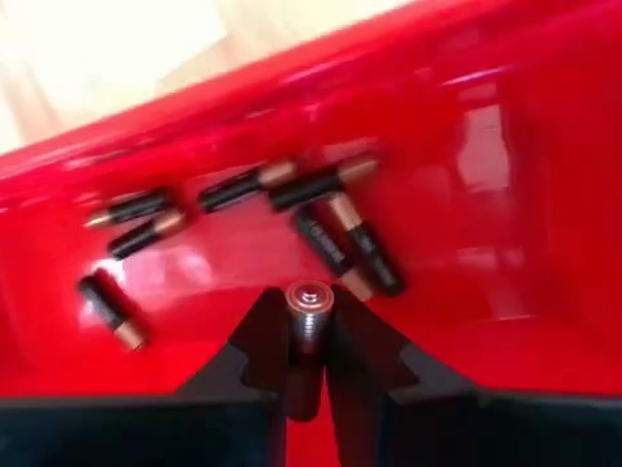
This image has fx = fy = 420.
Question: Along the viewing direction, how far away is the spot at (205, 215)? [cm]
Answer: About 17.8 centimeters.

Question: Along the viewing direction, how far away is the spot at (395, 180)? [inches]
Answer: About 6.3 inches.

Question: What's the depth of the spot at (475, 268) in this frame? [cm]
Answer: About 16.2 centimeters.

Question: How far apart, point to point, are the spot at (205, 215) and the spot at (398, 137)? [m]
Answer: About 0.084 meters.

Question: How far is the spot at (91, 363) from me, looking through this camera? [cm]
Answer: About 20.7 centimeters.

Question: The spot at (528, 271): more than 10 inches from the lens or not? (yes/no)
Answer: No.

